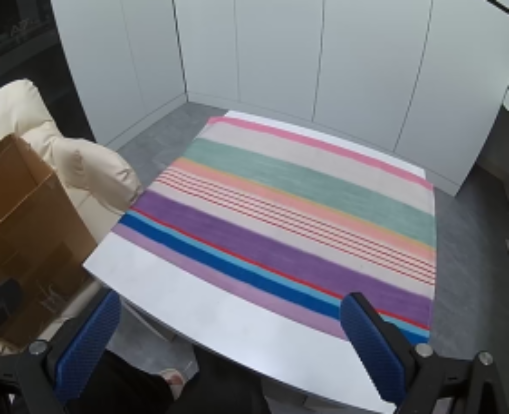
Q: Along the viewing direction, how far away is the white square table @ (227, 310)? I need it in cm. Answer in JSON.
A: {"value_cm": 34.3}
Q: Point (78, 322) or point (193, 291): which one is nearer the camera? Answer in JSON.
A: {"value": "point (78, 322)"}
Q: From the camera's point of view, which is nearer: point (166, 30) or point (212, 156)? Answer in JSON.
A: {"value": "point (212, 156)"}
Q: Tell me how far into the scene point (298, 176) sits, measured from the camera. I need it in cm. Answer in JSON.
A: {"value_cm": 52.3}
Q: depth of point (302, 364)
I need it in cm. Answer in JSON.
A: {"value_cm": 29.3}
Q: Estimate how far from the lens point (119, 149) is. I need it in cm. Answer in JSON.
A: {"value_cm": 136.4}
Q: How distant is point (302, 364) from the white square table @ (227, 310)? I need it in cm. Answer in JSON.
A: {"value_cm": 12.8}
